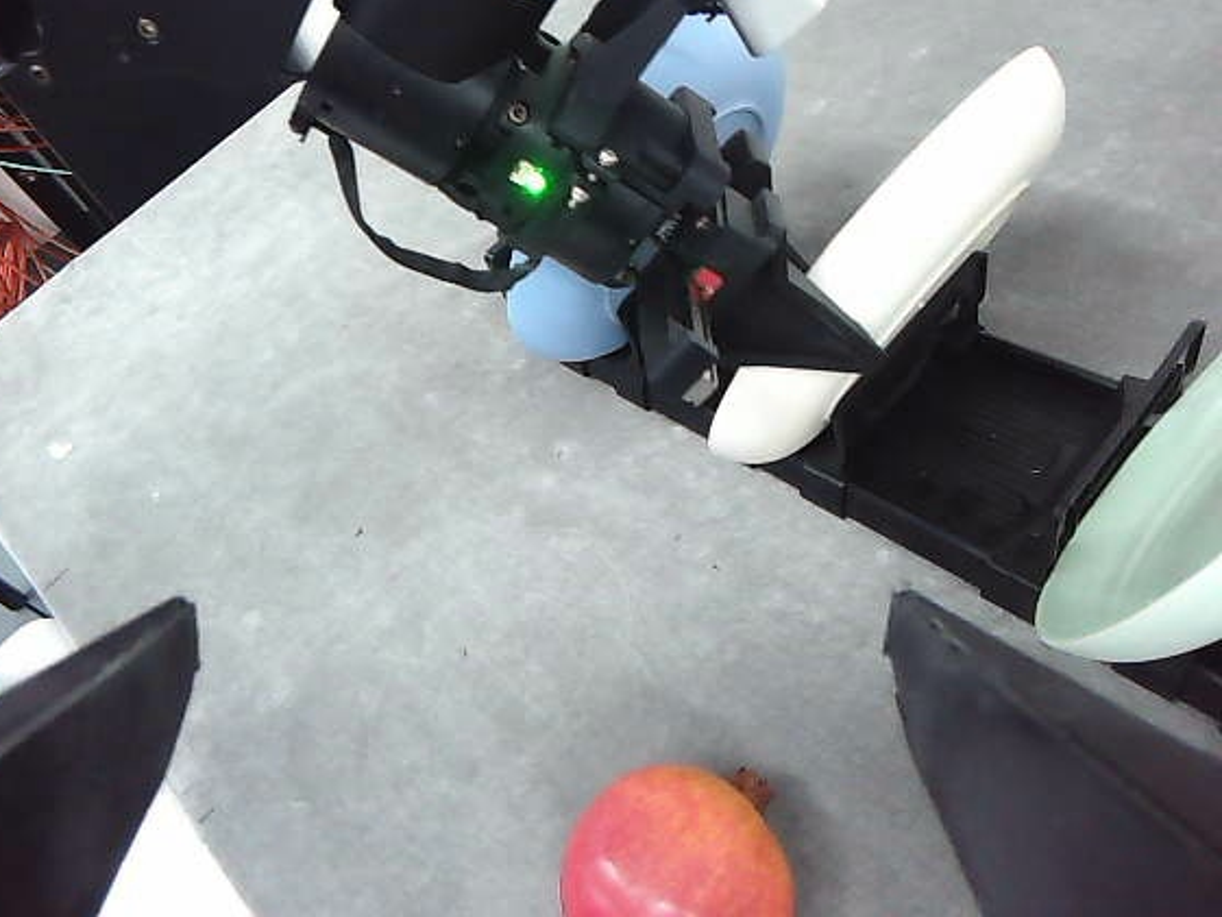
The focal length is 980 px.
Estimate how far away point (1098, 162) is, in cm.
54.4
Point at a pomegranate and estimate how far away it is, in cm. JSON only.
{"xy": [671, 841], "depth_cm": 32.6}
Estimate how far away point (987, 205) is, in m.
0.326
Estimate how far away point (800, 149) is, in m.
0.639
